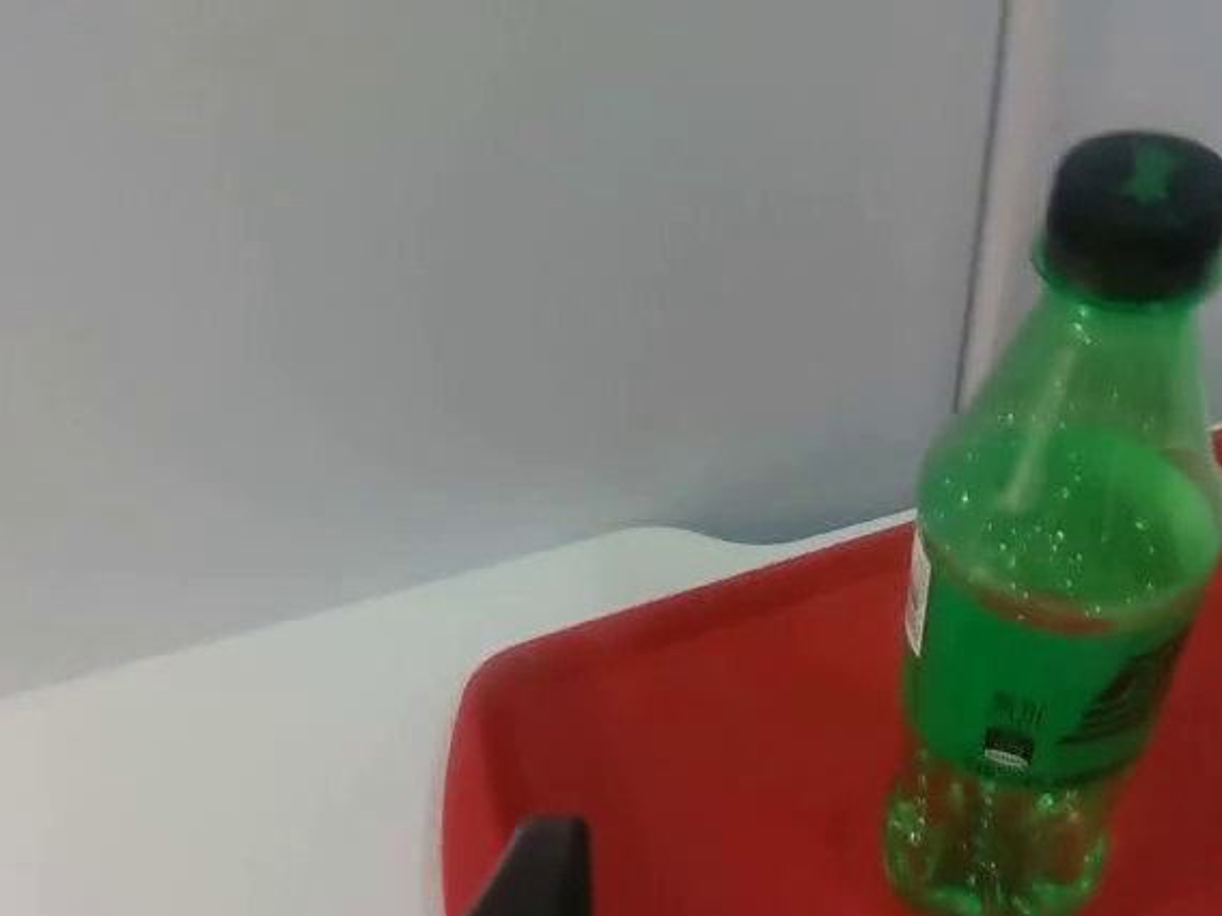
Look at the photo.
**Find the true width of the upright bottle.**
Roughly 0.059 m.

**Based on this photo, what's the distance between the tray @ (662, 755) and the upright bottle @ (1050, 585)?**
They're about 0.192 m apart.

